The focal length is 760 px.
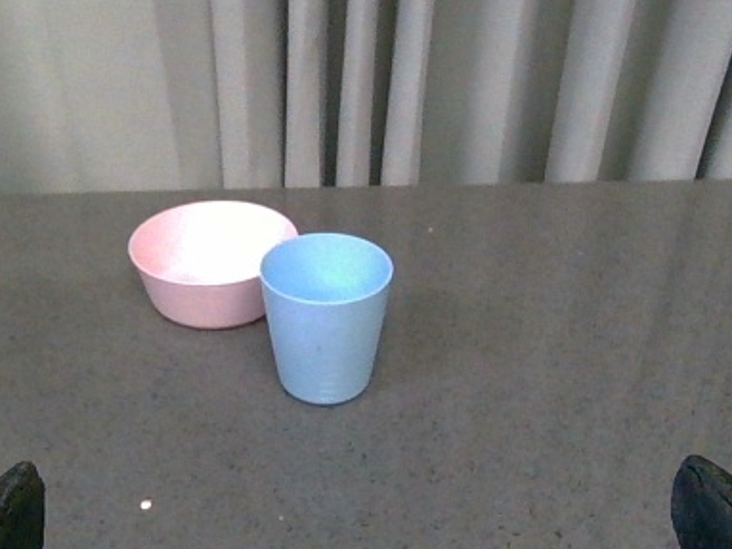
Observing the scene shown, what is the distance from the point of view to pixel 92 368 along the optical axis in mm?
471

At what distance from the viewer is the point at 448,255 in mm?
612

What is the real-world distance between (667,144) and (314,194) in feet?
1.07

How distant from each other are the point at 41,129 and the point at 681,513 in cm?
68.5

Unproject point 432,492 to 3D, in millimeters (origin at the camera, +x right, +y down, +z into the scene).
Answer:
(34, 114, 396)

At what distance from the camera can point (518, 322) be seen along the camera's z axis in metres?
0.54

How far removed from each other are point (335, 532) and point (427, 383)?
130 millimetres

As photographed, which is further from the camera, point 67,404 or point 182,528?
point 67,404

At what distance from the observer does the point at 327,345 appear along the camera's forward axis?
0.42 metres

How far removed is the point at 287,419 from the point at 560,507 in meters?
0.16

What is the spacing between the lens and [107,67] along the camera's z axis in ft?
2.09

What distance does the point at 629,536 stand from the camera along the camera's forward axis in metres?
0.38

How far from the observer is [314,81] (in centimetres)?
65.7

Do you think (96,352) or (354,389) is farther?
(96,352)

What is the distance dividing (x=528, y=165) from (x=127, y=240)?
0.39 metres

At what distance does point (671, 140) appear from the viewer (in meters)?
0.72

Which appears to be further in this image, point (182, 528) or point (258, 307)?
point (258, 307)

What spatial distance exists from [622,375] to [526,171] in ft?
1.04

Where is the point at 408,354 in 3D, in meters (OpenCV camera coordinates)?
(0.026, 0.053, 0.498)

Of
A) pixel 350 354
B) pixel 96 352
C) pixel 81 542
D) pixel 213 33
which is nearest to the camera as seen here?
pixel 81 542

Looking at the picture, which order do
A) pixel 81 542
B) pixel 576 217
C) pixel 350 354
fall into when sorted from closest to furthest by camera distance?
pixel 81 542 → pixel 350 354 → pixel 576 217

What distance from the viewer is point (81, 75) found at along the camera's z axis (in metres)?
0.64

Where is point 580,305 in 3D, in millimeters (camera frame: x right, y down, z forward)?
(151, 22, 557)
